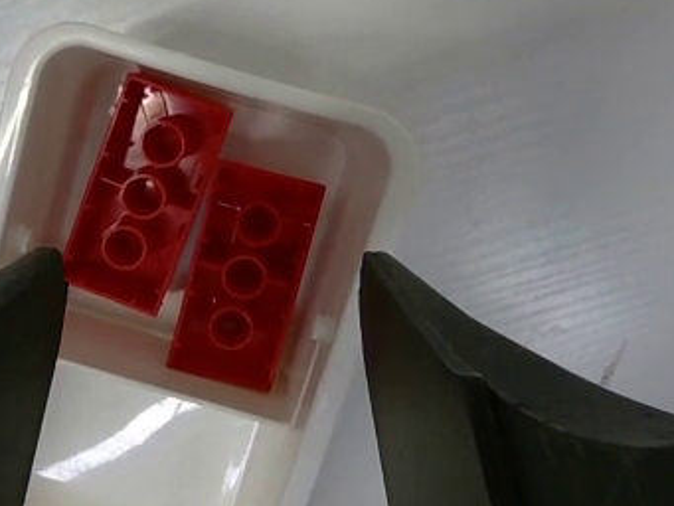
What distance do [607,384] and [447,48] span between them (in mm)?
121

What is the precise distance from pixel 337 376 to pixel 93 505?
118 mm

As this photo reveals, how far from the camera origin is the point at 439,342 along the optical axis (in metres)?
0.101

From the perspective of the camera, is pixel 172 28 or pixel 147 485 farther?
pixel 147 485

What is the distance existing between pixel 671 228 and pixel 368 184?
11.3 centimetres

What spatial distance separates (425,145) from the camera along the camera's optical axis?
24.4 cm

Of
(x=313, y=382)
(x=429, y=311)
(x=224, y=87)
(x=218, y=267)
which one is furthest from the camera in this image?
(x=218, y=267)

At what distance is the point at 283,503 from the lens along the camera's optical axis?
0.669 ft

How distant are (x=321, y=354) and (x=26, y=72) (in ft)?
0.332

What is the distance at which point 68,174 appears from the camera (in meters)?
0.212

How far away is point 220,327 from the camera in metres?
0.228

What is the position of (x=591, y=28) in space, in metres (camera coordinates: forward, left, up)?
(0.239, -0.077, 0.068)

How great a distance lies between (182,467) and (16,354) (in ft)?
0.507

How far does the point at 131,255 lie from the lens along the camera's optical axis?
8.70 inches

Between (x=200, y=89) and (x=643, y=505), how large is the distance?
179 mm

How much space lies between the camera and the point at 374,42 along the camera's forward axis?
0.235m

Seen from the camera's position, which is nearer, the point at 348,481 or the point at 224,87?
the point at 224,87

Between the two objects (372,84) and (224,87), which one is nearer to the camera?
(224,87)

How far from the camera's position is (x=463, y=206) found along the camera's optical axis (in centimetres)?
25.0

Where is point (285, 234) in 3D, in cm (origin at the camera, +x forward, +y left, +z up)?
(22.3, 1.5, 0.6)

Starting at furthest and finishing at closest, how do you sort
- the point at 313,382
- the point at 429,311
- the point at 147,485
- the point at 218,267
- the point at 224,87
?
the point at 147,485, the point at 218,267, the point at 313,382, the point at 224,87, the point at 429,311

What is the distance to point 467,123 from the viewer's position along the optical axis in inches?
9.59

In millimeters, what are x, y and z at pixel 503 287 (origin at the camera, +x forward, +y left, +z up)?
(258, -52, -10)
